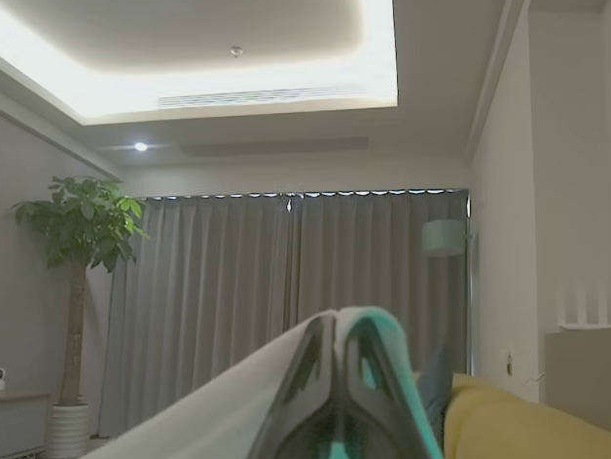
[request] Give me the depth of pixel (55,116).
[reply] Approximately 3.60 meters
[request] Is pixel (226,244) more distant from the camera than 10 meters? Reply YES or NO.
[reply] NO
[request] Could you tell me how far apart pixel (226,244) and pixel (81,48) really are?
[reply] Approximately 1.79 meters
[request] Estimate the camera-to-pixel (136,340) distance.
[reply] Approximately 4.15 meters
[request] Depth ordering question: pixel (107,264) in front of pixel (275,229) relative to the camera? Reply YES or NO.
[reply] YES
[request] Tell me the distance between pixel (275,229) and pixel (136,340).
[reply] Approximately 1.54 meters
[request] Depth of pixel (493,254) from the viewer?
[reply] Approximately 2.64 meters
